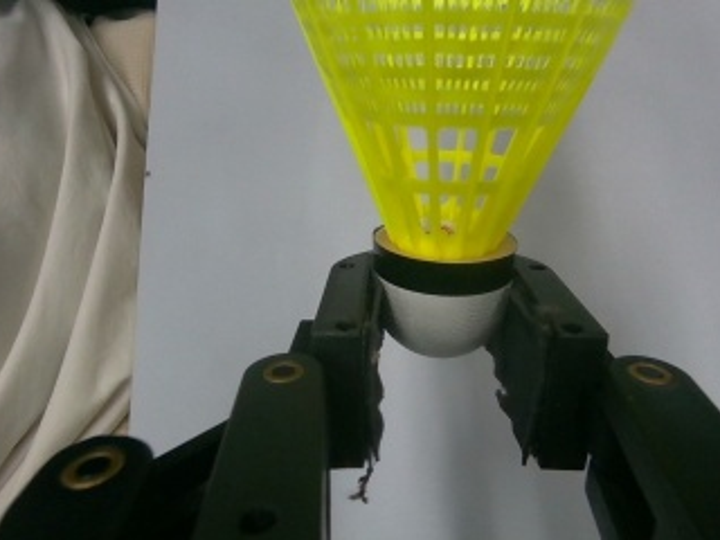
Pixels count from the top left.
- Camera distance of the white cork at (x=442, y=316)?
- 8.3 cm.
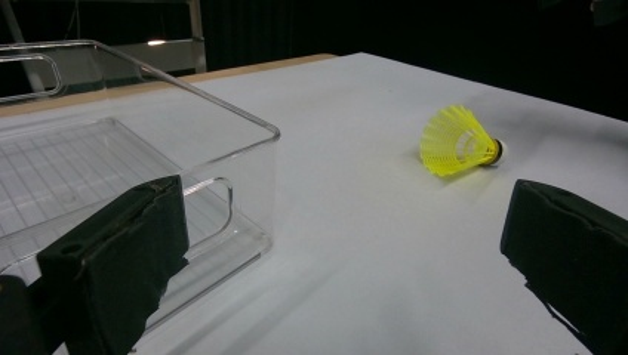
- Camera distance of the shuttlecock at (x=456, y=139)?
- 29.3 cm.
